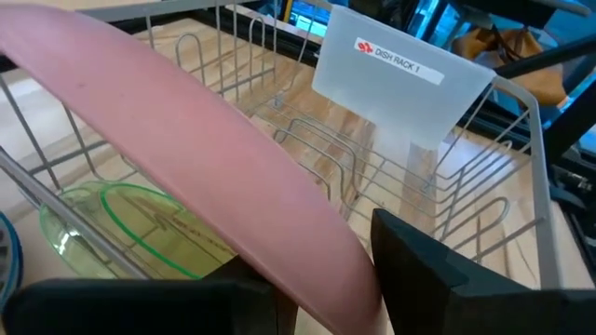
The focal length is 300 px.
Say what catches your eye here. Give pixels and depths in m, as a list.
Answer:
- small green bowl (140, 232): 0.248 m

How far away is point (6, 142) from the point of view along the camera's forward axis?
28.8 cm

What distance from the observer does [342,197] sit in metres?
0.341

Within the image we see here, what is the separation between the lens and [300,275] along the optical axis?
0.062m

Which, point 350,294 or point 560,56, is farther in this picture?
point 560,56

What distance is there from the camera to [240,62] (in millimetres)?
523

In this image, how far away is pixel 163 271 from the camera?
0.232 metres

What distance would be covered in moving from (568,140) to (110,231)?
0.670 m

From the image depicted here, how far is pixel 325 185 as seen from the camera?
0.348 m

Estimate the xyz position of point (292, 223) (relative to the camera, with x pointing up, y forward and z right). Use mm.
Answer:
(-12, 66, -2)

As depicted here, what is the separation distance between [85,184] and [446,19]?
1279 mm

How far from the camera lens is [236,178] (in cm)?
6.3

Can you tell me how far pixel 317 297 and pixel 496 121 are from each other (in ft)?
2.012

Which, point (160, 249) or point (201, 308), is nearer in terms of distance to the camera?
point (201, 308)

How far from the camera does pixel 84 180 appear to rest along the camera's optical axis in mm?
277

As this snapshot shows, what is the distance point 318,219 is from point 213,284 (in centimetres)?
4.0

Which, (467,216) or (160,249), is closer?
(160,249)

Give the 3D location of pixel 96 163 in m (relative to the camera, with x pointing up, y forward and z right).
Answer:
(0.007, 0.295, -0.202)
